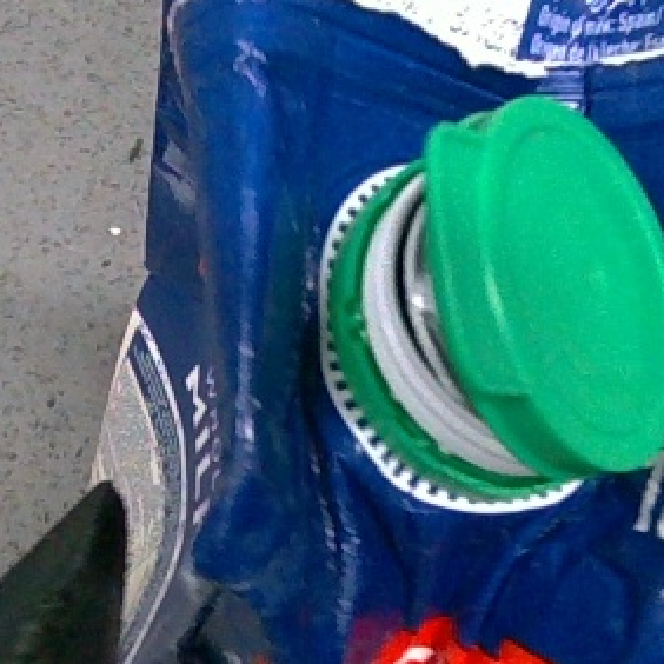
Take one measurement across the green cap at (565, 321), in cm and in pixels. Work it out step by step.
Real size ≈ 2.8 cm
Edges: (496, 112), (616, 472)
Size in pixels = √((616 - 496)² + (472 - 112)²) = 379 px
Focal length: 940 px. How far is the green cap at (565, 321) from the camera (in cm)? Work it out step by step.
Distance from the camera = focal length × real size / size in pixels = 940 × 2.8 / 379 = 6.9 cm
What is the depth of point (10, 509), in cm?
25.1
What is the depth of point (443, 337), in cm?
6.7
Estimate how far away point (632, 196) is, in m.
0.076
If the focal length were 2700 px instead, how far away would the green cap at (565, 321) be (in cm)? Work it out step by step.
Distance from the camera = focal length × real size / size in pixels = 2700 × 2.8 / 379 = 19.9 cm
